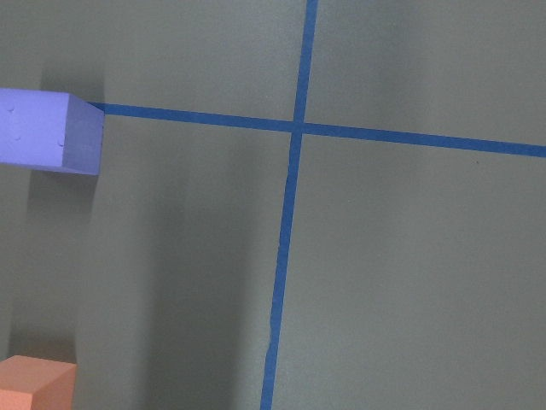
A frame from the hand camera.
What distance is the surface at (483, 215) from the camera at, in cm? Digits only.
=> 35.2
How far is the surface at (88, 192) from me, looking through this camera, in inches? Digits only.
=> 14.5
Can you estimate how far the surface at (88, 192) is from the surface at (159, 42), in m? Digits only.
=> 0.157
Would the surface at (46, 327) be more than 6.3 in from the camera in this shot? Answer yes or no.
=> Yes.
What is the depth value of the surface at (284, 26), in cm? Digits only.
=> 36.7
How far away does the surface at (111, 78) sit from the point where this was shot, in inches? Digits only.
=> 14.7
